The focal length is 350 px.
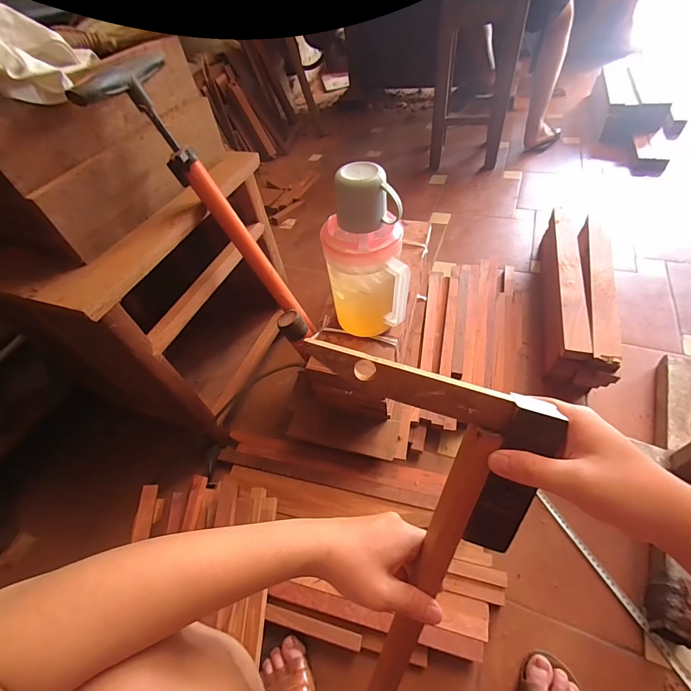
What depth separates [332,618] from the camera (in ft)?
1.964

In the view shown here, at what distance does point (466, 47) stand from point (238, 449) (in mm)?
1888

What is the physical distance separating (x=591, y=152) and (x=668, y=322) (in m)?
1.166

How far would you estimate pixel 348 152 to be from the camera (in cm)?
192.0

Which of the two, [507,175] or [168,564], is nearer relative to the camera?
[168,564]

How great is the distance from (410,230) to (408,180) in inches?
32.75

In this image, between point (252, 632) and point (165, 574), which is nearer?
point (165, 574)

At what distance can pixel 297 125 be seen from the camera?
2.164 meters

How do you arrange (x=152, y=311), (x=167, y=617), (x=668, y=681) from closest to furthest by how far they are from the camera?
(x=167, y=617) < (x=668, y=681) < (x=152, y=311)

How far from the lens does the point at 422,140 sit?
1.843 m

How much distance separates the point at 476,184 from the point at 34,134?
1.508 m

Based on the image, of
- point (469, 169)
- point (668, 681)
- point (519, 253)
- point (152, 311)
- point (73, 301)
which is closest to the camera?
point (73, 301)

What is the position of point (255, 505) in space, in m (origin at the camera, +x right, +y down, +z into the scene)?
(-0.170, 0.304, 0.664)

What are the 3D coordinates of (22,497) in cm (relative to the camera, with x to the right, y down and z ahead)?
(-72.6, 34.2, 78.7)

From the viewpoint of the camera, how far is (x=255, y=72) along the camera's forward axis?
192.3cm

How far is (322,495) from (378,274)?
0.483m

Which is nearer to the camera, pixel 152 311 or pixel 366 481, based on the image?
pixel 366 481

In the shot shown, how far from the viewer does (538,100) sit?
155.4 centimetres

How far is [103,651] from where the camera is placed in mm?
227

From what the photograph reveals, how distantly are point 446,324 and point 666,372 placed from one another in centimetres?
50.5

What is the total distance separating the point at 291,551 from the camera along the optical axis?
0.958 ft

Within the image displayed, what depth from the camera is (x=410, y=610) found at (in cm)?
29.8

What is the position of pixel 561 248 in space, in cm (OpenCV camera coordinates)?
(59.0, -26.4, 95.4)
